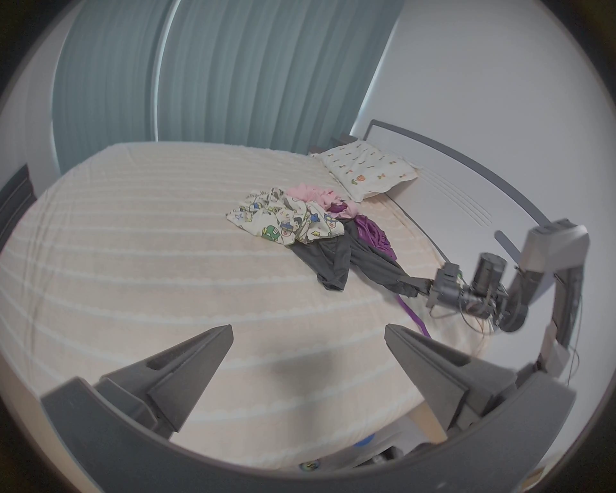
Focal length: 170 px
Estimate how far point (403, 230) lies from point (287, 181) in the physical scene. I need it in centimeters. 60.1
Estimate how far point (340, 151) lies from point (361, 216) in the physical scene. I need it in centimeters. 87.1
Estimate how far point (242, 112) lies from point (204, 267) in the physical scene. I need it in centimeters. 142.8
